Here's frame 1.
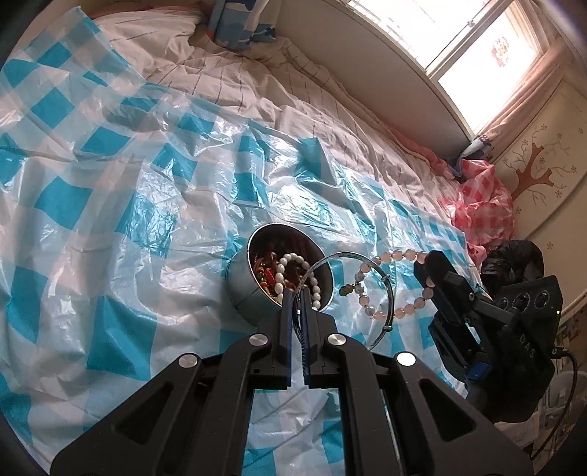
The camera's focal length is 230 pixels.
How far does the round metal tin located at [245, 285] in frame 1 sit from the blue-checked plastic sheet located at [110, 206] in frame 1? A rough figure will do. 6 inches
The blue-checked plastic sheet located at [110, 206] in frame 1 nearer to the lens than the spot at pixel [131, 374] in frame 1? no
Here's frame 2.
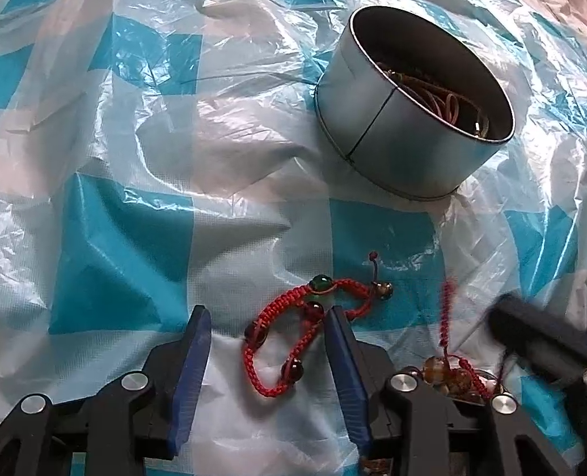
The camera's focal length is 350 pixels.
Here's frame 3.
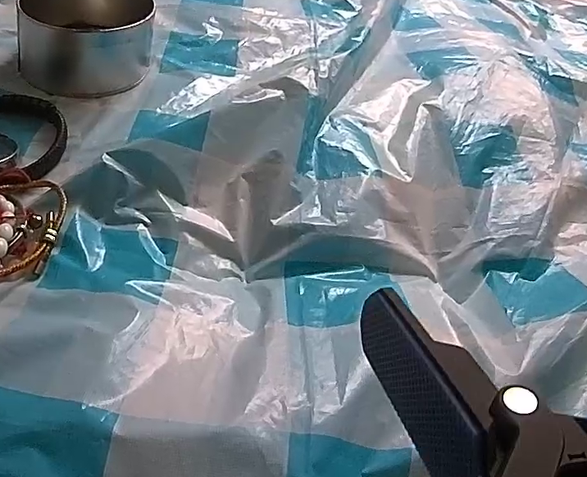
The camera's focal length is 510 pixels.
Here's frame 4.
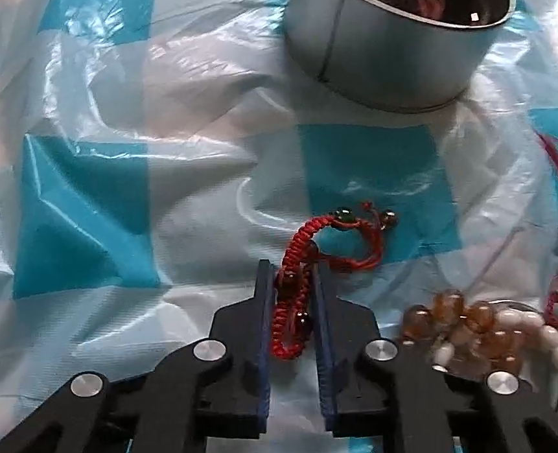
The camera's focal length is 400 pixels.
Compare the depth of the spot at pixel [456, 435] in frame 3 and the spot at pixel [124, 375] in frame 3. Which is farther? The spot at pixel [124, 375] in frame 3, it's more distant.
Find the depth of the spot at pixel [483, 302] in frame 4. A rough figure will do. 5 inches, roughly.
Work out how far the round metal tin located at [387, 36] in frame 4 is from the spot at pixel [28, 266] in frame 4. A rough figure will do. 6 inches
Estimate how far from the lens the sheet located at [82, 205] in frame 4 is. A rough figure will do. Estimated at 5 inches.
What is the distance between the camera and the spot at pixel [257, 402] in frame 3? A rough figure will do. It's 7 inches away.
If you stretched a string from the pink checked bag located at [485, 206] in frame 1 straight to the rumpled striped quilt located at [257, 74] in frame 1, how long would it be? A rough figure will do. ~47 inches
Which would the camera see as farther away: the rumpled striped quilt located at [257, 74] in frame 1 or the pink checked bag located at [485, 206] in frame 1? The pink checked bag, I'd say.
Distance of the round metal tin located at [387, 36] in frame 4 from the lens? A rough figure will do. It's roughly 5 inches from the lens.
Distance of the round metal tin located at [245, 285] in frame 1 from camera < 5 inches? no
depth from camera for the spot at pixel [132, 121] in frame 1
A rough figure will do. Depth: 9 inches.
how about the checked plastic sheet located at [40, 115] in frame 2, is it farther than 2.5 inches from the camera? yes
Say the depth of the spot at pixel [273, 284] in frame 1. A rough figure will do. About 8 inches.
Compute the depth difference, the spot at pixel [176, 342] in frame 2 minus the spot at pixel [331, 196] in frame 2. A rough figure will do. -2 inches.
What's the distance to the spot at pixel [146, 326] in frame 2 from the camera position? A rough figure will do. Roughly 4 inches.
